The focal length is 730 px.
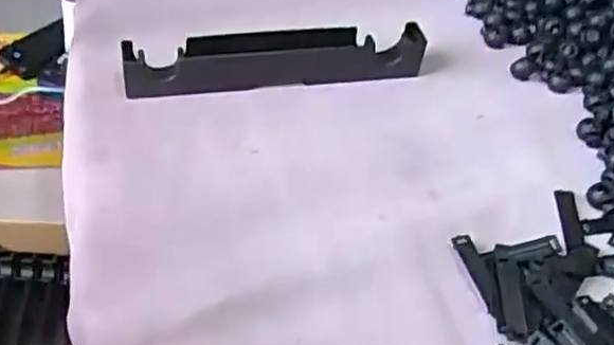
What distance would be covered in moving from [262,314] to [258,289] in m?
0.01

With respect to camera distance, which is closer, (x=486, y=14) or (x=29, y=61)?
(x=486, y=14)

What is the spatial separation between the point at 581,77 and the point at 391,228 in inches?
7.98

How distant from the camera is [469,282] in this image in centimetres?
38.2

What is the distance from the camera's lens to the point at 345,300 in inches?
14.57

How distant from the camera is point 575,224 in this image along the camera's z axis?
1.378 ft

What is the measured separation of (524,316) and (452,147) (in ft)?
0.43

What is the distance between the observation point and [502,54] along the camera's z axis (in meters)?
0.54

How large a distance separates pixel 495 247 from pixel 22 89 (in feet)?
2.80

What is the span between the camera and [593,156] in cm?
46.3

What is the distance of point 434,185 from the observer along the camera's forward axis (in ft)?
1.43

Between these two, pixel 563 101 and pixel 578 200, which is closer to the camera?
pixel 578 200

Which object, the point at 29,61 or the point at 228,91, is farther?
the point at 29,61

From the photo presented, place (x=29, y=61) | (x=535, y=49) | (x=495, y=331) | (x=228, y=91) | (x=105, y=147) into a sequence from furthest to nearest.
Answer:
(x=29, y=61), (x=535, y=49), (x=228, y=91), (x=105, y=147), (x=495, y=331)

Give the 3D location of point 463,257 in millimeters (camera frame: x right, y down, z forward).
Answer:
(81, 45, 394)

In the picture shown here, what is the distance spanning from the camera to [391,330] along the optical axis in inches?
14.22

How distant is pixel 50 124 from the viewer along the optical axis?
1059mm

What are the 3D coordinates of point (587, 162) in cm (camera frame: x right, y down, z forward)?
(16.8, -0.6, 45.8)

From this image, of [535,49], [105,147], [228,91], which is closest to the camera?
[105,147]

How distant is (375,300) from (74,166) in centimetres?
19.0

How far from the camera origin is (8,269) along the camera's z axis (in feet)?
2.69

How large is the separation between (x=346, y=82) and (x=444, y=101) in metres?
0.07

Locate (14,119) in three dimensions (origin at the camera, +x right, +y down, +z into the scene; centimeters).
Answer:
(-43.1, -7.9, 104.7)
